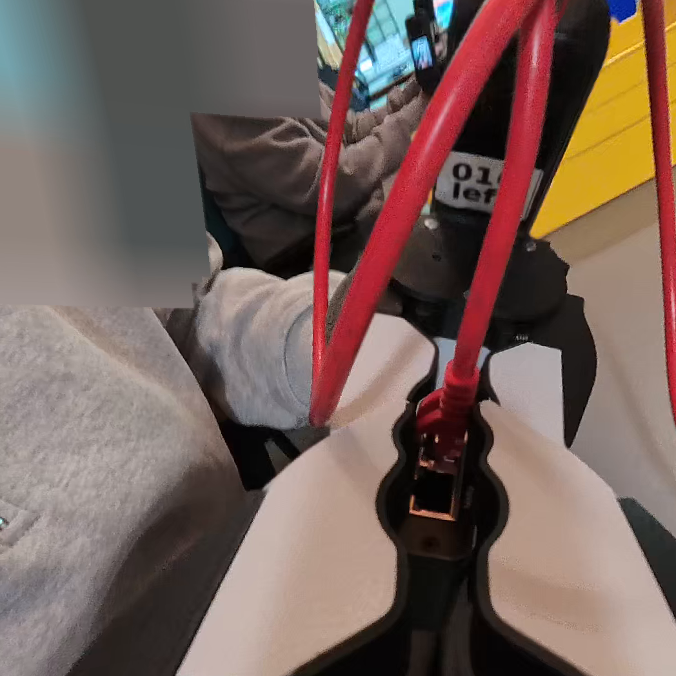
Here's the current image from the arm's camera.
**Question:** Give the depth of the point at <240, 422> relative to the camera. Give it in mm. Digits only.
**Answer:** 431

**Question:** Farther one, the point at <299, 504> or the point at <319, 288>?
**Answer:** point at <319, 288>

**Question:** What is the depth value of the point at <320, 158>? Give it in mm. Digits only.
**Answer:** 1095

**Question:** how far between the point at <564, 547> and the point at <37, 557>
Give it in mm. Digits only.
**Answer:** 210

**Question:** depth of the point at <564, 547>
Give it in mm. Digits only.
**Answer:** 74

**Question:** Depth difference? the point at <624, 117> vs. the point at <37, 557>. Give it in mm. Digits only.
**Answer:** 212

